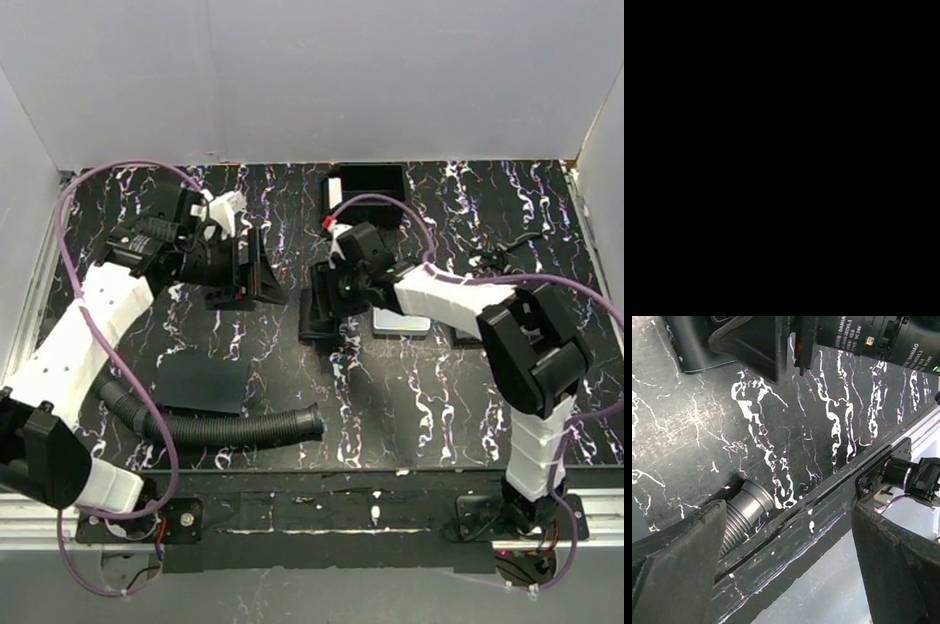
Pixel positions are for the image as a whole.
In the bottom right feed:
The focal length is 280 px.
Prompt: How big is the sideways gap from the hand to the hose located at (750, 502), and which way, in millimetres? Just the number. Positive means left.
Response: +50

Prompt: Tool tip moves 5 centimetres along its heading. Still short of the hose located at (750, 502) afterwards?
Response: Yes.

